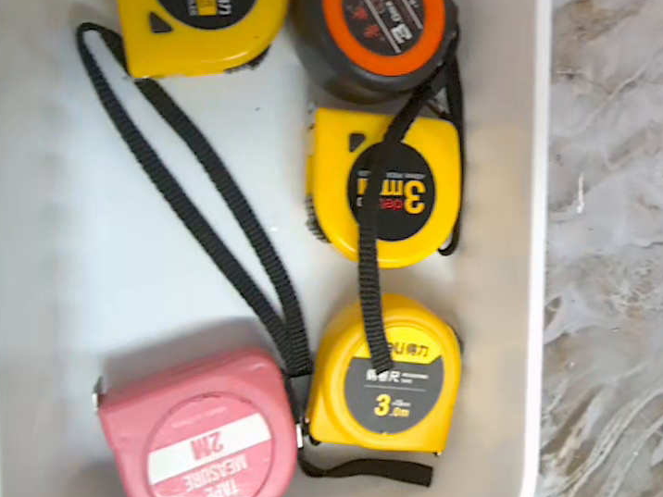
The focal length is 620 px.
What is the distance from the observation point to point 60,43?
0.228 metres

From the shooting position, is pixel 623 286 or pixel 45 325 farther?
pixel 623 286

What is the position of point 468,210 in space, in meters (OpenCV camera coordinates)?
(0.056, -0.014, 0.244)

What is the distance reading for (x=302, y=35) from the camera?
21.6 cm

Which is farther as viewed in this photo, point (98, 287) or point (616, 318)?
point (616, 318)

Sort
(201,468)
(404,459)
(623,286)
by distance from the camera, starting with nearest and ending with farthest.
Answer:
(201,468), (404,459), (623,286)

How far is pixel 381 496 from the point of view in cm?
26.3

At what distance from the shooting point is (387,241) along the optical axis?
23.0 centimetres

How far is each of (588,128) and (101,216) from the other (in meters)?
0.206

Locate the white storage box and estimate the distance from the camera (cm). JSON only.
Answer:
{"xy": [530, 116], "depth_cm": 20.1}

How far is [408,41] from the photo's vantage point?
0.214m

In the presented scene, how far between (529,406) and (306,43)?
141 mm

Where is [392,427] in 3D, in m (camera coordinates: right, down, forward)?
(0.025, 0.064, 0.241)

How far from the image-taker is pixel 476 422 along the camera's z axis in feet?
0.814

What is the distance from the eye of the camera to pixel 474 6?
229 millimetres

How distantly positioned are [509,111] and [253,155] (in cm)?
9.8

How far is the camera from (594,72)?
271 mm

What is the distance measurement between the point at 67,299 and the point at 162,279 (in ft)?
0.101
